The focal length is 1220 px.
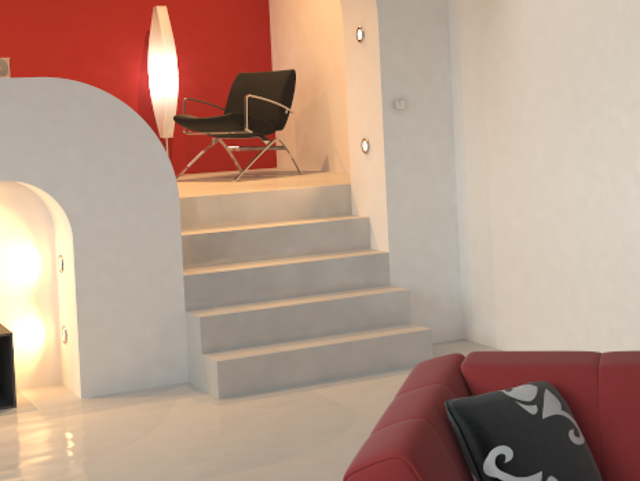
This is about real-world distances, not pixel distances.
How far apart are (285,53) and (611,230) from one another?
14.5ft

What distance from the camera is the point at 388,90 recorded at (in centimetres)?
742

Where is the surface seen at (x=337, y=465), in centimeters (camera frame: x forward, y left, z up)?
(529, -8, -95)

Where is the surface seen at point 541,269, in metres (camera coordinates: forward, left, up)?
(6.89, -1.26, -0.17)

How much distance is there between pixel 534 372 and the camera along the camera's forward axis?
362 cm

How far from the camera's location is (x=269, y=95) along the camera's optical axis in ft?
30.3

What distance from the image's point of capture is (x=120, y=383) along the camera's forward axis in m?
6.90

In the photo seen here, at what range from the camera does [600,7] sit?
6.14m

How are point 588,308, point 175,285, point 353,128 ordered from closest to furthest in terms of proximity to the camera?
point 588,308
point 175,285
point 353,128

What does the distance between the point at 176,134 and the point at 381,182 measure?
2.99m

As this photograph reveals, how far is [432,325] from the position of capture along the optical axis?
7683 mm

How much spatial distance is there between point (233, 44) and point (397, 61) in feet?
9.89

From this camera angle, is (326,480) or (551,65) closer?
(326,480)

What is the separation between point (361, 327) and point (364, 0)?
6.58ft

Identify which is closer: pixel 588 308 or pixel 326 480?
pixel 326 480

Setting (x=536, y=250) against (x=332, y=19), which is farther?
(x=332, y=19)

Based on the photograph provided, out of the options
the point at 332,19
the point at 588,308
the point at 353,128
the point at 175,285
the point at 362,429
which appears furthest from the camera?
the point at 332,19

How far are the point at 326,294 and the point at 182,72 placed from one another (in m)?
3.37

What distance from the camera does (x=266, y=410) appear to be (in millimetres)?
6313

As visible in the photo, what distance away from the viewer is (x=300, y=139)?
9887 mm

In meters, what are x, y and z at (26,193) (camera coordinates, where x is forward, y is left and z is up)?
(7.06, 1.65, 0.27)

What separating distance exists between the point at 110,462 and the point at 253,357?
128cm

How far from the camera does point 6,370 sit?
6.87m
